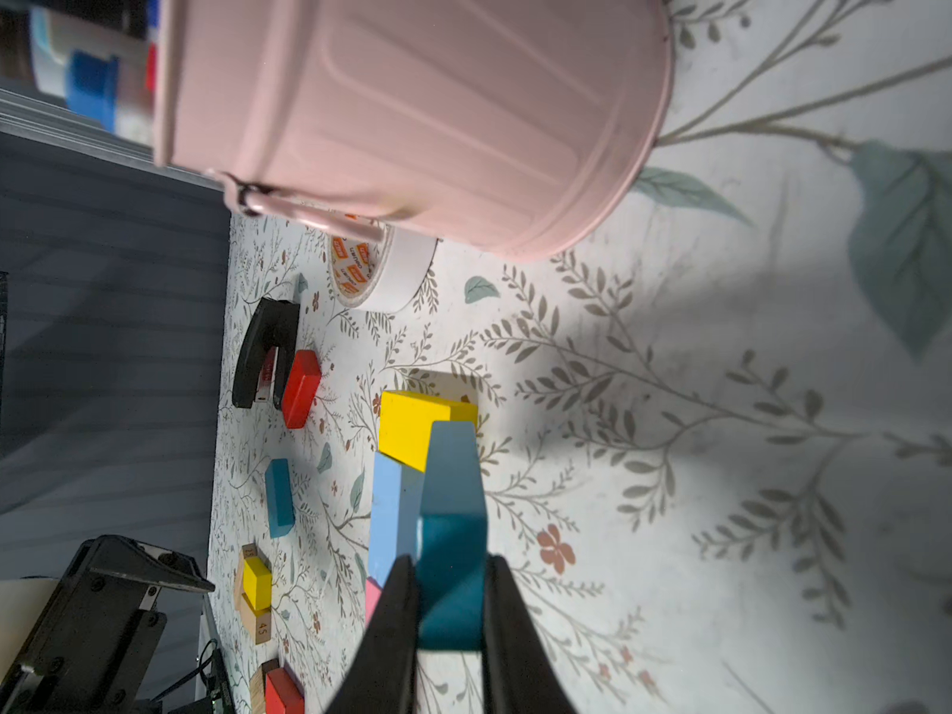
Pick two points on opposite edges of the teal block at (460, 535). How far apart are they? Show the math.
Physical size: about 1.4 cm
Edges: (416, 535), (486, 536)
Size in the image = sqrt((486 - 416)^2 + (536 - 535)^2) = 70 px
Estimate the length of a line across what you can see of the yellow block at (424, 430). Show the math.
Physical size: about 3.3 cm
Edges: (417, 470), (431, 396)
Size in the image = sqrt((431 - 417)^2 + (470 - 396)^2) = 75 px
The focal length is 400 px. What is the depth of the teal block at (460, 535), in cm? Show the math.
Distance = focal length * physical size / size in the image = 400 * 1.4 / 70 = 8.0 cm
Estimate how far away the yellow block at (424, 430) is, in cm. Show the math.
Distance = focal length * physical size / size in the image = 400 * 3.3 / 75 = 17.6 cm
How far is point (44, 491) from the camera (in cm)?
64.9
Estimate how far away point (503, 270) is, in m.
0.164
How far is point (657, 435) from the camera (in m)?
0.111
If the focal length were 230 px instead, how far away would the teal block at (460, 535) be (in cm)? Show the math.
Distance = focal length * physical size / size in the image = 230 * 1.4 / 70 = 4.6 cm
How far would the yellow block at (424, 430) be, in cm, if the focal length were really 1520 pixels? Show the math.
Distance = focal length * physical size / size in the image = 1520 * 3.3 / 75 = 66.9 cm
